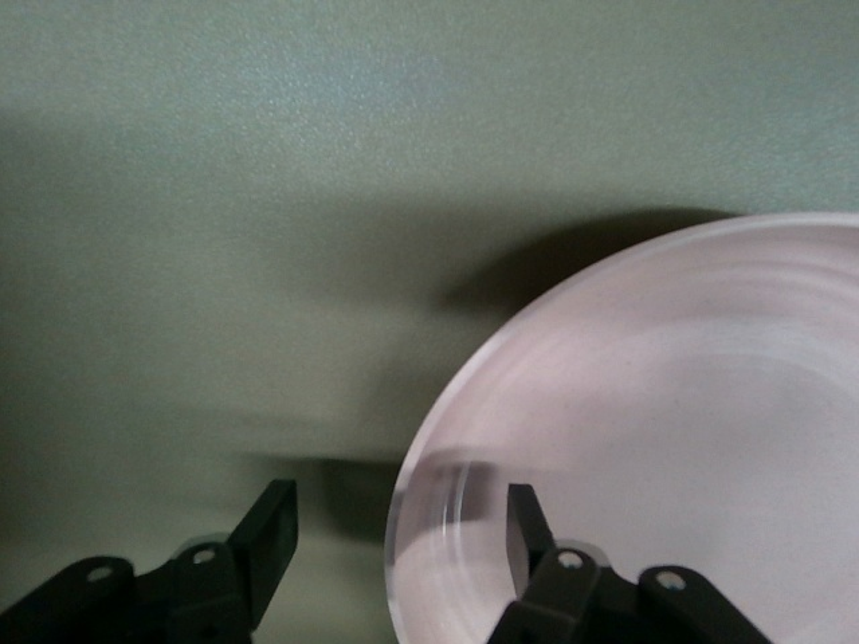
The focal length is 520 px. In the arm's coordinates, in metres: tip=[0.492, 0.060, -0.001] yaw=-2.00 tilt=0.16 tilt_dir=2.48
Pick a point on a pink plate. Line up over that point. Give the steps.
Pink plate: at (673, 395)
Going straight down, the gripper lands at: (401, 524)
Gap right in the picture ≈ 0.082 m
Gap up in the picture ≈ 0.041 m
Picture right, in the arm's axes = (cos(yaw), sin(yaw)) = (cos(-2.00), sin(-2.00)) = (-0.416, -0.909)
Picture up, in the arm's axes = (-sin(yaw), cos(yaw)) = (0.909, -0.416)
Move = gap right × picture right + gap up × picture up = 0.082 × (-0.416, -0.909) + 0.041 × (0.909, -0.416) = (0.003, -0.092) m
Goal = tip + move = (0.492, 0.060) + (0.003, -0.092) = (0.495, -0.032) m
Length of the move = √(0.003² + (-0.092)²) = 0.092 m
Lined up before moving (within 0.02 m)? 0.092 ≥ 0.02, so no
